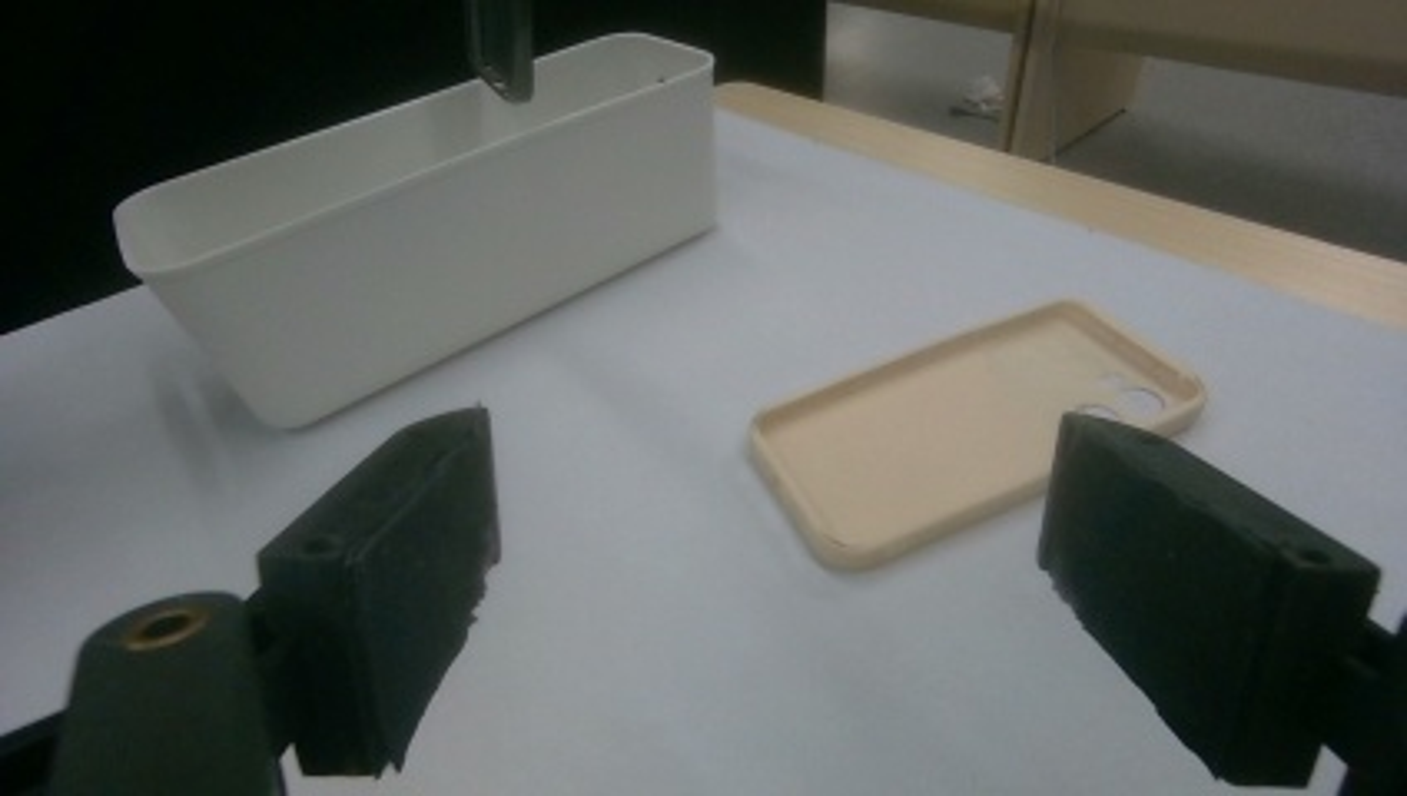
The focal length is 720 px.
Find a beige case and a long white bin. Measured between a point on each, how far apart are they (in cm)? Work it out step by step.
Beige case: pixel (910, 449), depth ~ 28.4 cm
Long white bin: pixel (340, 257), depth ~ 29.9 cm
Offset in the image plane ~ 24.6 cm
Depth offset = 29.9 - 28.4 = 1.5 cm
Distance = sqrt(offset in the image plane**2 + depth offset**2) = sqrt(24.6**2 + 1.5**2) = 24.6 cm
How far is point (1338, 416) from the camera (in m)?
0.27
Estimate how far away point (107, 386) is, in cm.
37.6
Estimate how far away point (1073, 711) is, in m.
0.20
